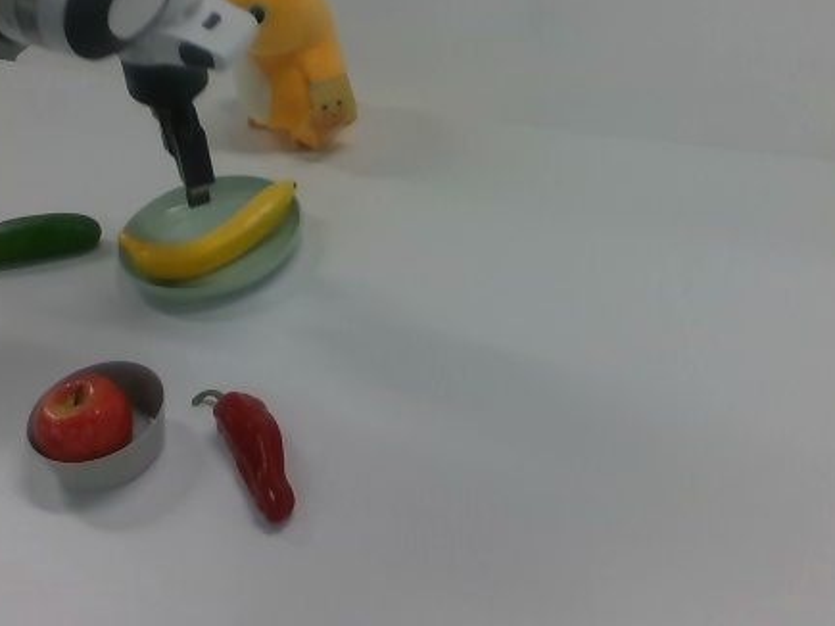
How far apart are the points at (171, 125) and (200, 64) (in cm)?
9.0
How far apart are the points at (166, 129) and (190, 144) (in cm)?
4.7
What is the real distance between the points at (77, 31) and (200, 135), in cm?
19.6
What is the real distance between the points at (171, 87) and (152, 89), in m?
0.02
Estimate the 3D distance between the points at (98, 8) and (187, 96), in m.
0.19
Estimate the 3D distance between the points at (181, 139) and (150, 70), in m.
0.07
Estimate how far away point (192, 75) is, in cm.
103.8
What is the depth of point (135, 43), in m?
0.99
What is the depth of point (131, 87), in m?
1.04
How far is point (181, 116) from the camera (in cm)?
105.5
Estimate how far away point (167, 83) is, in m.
1.03
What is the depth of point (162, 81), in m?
1.03
